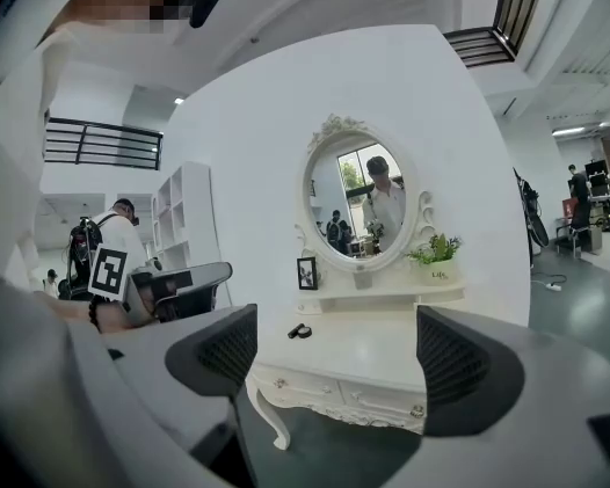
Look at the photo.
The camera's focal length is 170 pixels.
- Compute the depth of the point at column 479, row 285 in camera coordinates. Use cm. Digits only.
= 47.9
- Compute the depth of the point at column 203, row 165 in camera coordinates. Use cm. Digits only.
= 138.4
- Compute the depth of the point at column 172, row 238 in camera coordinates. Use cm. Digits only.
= 148.0
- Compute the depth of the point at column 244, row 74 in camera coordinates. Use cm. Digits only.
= 109.8
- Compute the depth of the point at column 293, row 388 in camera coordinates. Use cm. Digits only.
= 48.9
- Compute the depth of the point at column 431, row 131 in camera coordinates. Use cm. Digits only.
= 50.3
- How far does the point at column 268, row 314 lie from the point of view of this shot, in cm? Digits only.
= 115.6
